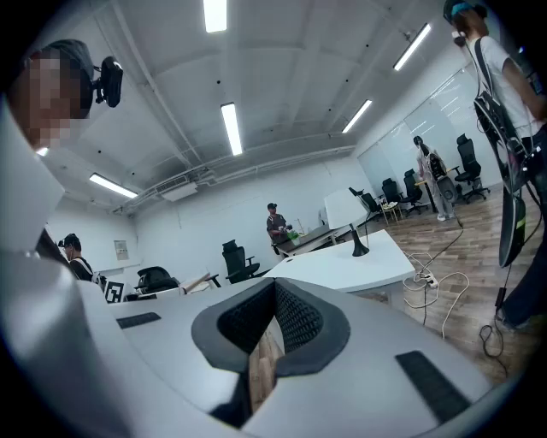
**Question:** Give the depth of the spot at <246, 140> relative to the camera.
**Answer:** 353.4 cm.

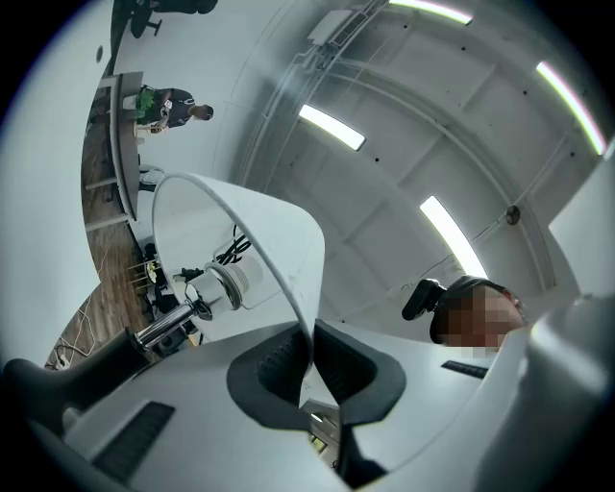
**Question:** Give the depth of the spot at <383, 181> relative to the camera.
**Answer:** 219.3 cm.

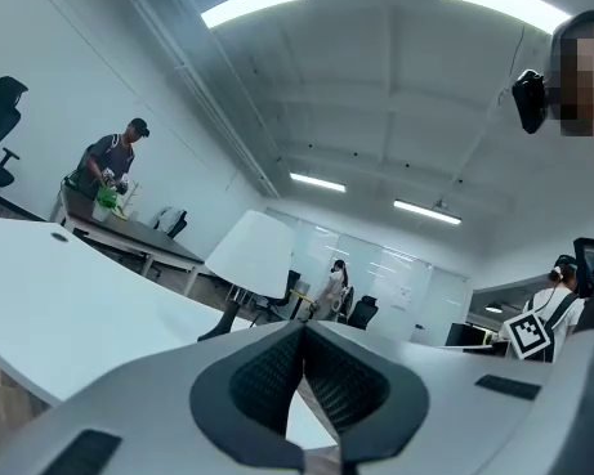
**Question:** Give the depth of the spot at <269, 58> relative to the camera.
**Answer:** 243.2 cm.

